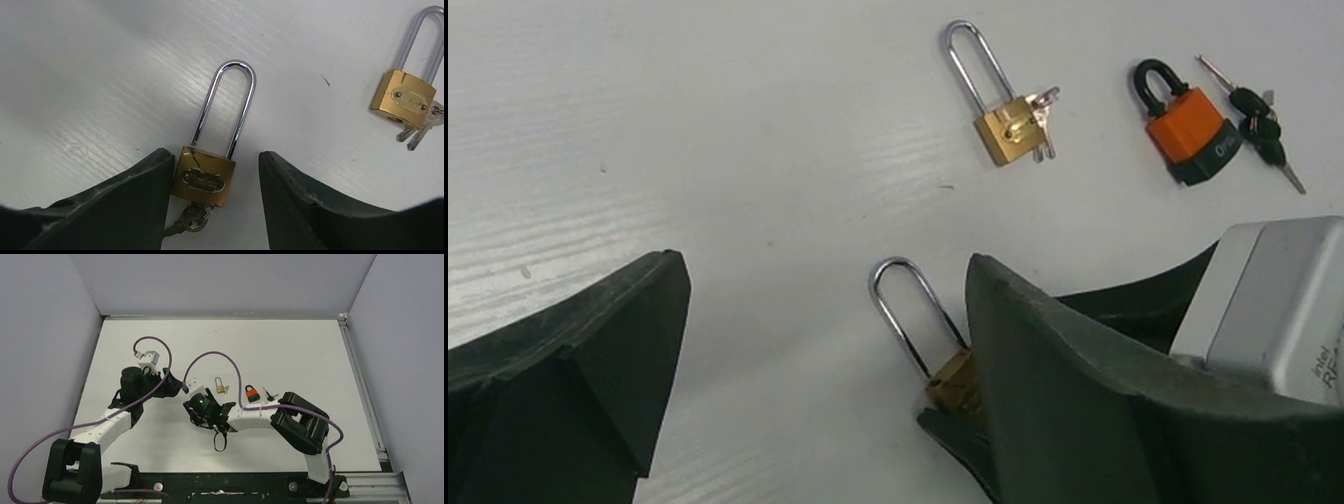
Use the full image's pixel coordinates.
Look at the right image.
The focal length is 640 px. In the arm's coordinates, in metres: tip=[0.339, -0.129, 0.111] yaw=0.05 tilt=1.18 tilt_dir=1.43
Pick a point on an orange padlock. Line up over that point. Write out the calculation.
Orange padlock: pixel (1189, 131)
Where the gripper would land: (718, 297)
Error right in the picture ≈ 0.253 m
Error up in the picture ≈ 0.098 m
Picture right, in the arm's axes = (cos(yaw), sin(yaw)) = (cos(0.05), sin(0.05)) = (0.999, 0.050)
Picture up, in the arm's axes = (-sin(yaw), cos(yaw)) = (-0.050, 0.999)
Move = error right × picture right + error up × picture up = 0.253 × (0.999, 0.050) + 0.098 × (-0.050, 0.999) = (0.248, 0.111) m
New position = tip + move = (0.339, -0.129) + (0.248, 0.111) = (0.587, -0.018) m
Length of the move = √(0.248² + 0.111²) = 0.272 m
Already lined up (within 0.02 m)? 0.272 ≥ 0.02, so no
